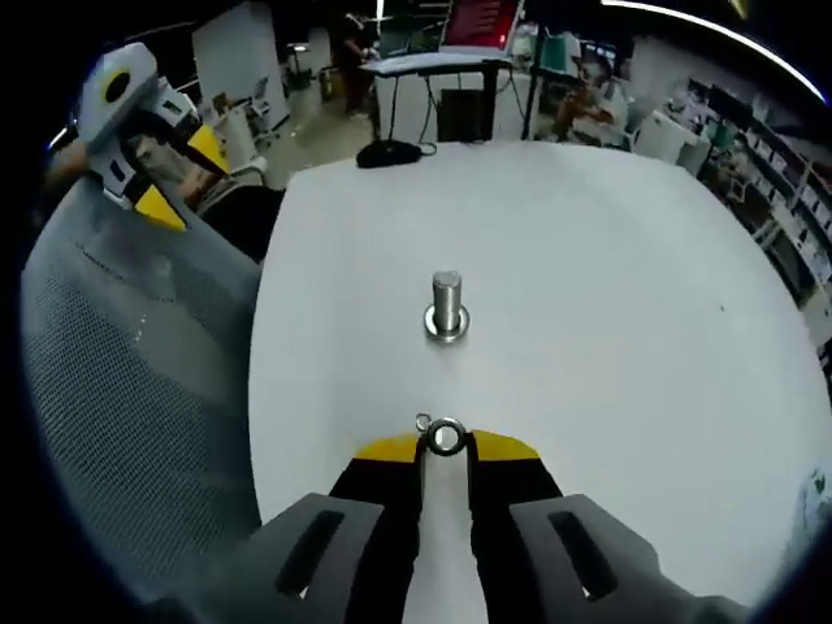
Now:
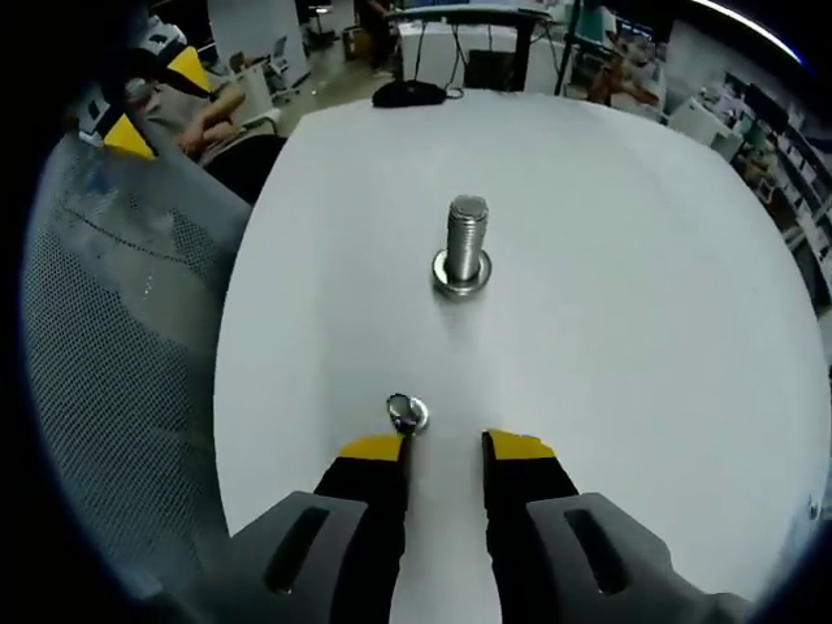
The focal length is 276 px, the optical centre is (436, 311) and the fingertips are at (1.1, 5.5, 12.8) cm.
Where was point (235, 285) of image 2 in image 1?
[257, 337]
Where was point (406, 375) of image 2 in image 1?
[408, 404]
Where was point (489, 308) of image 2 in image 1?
[471, 350]
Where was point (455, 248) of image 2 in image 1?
[440, 308]
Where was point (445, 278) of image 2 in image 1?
[434, 329]
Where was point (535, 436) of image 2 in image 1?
[520, 439]
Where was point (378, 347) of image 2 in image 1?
[385, 385]
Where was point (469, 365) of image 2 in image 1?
[458, 394]
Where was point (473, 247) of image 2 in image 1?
[454, 306]
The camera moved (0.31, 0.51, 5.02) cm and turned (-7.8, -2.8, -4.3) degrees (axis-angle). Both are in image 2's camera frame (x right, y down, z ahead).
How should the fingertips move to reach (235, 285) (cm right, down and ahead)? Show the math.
In image 1: (257, 337)
Lens distortion: too large to triangulate
Depth ≈ 18.8 cm
Right of the camera ≈ -17.0 cm
Down from the camera ≈ -2.2 cm
From the fingertips = (right, down, depth) − fingertips = (-17.0, -2.2, 18.8) − (1.1, 5.5, 12.8) = (-18.1, -7.7, 6.0) cm
If I closed now, would that point be between the fingertips? no
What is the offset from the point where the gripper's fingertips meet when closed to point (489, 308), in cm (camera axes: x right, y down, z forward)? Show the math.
In image 1: (471, 350)
Lens distortion: small
With the camera's turn undone = (471, 350) rotated by (7.8, 2.8, 4.3) degrees = (483, 315)
Disparity in y = 315 − 308 = 7 px, too small to triangulate
Depth ≈ 17.5 cm
Right of the camera = (x − centre x) × depth ÷ focal length = (489 − 436) × 17.5 ÷ 276 = 3.4 cm
Down from the camera = (y − centre y) × depth ÷ focal length = (308 − 311) × 17.5 ÷ 276 = -0.2 cm
From the fingertips = (right, down, depth) − fingertips = (3.4, -0.2, 17.5) − (1.1, 5.5, 12.8) = (2.3, -5.7, 4.7) cm
If I closed now, would that point be between the fingertips? no
